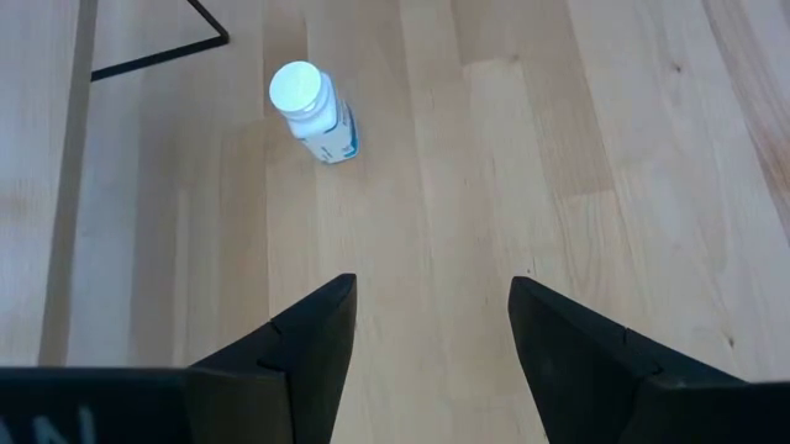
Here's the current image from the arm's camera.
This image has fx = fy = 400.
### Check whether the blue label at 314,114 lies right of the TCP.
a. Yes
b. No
b. No

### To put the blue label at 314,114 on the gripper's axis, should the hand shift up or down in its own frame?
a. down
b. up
b. up

